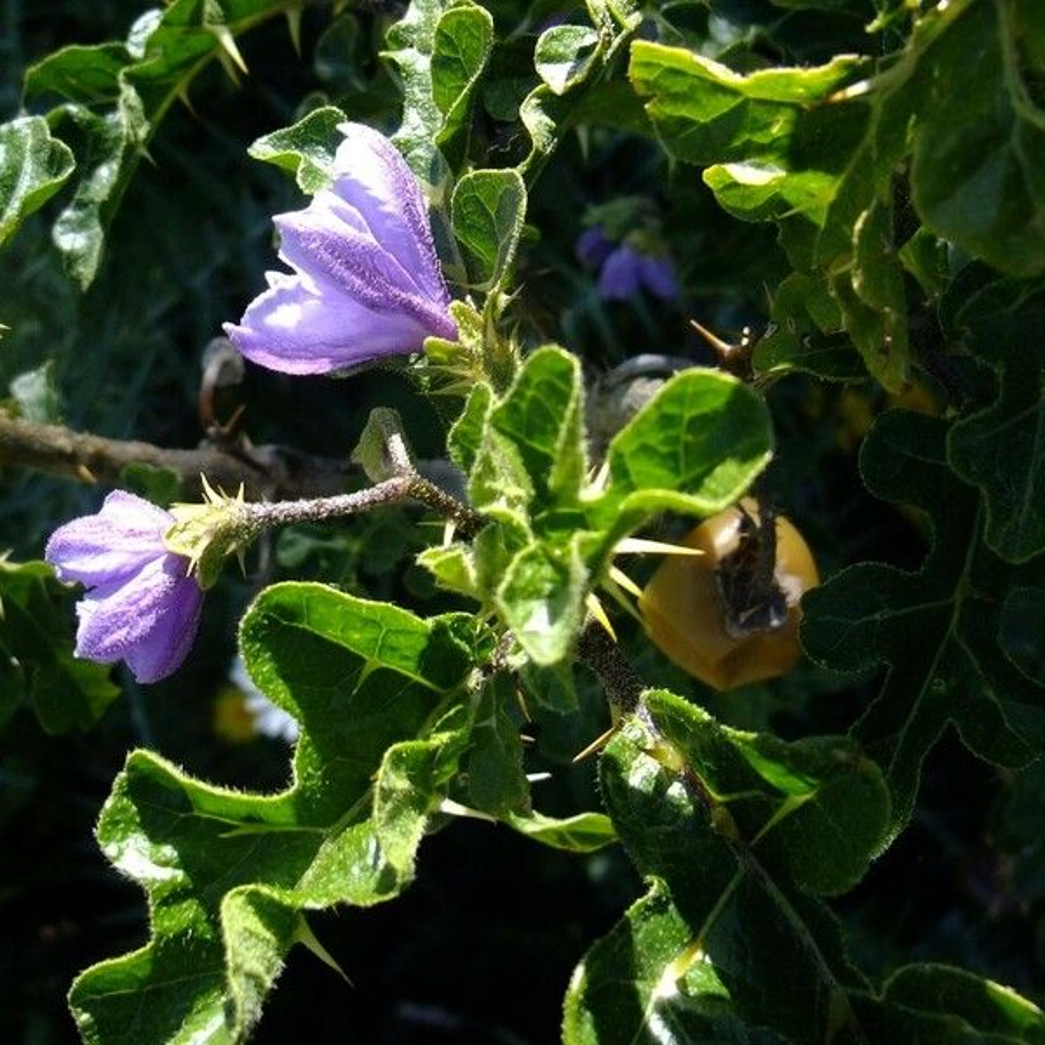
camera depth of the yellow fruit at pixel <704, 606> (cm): 36.5
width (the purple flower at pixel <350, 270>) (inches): 1.2
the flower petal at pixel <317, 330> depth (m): 0.319
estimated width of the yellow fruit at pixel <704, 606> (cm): 2.4
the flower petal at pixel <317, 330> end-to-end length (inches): 1.0
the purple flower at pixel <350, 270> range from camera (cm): 31.6
